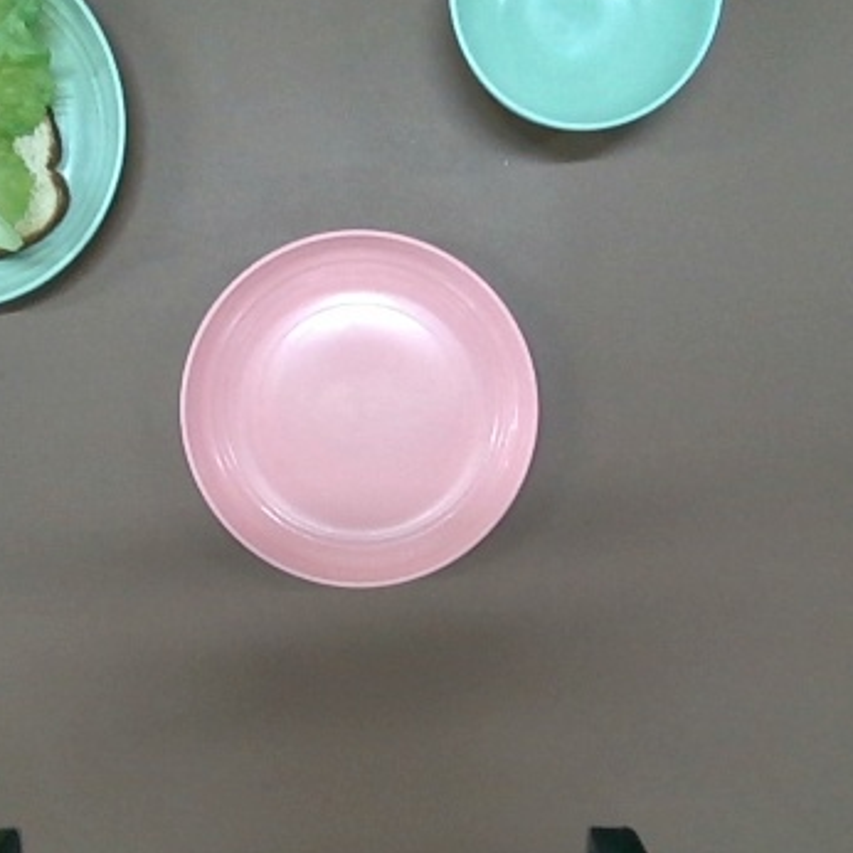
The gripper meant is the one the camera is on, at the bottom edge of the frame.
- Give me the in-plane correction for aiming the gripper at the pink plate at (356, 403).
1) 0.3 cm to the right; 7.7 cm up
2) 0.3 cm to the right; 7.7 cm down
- 1
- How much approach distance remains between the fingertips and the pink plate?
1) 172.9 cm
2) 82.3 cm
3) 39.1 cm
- 3
